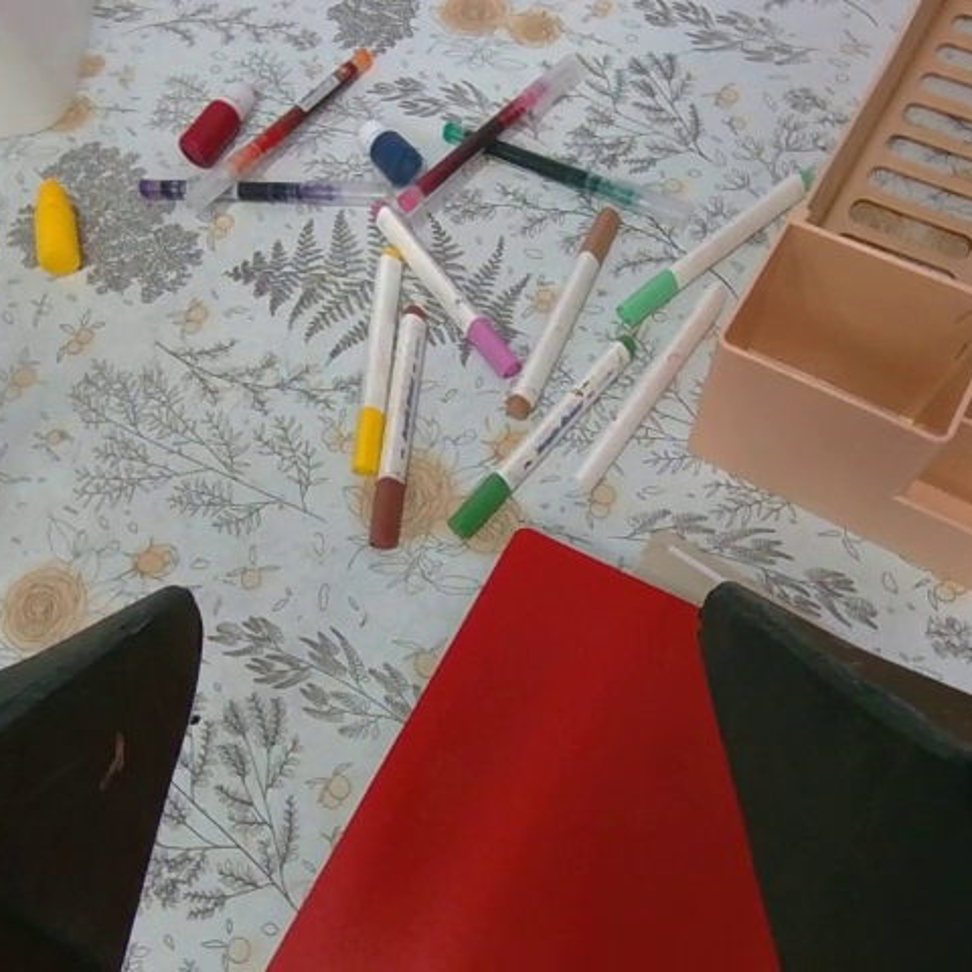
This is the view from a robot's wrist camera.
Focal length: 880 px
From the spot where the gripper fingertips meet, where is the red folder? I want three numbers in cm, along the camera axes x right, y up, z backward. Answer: 3.2, -10.7, -15.8
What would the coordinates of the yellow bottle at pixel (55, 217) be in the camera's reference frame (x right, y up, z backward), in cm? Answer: -21.3, 14.9, -46.7
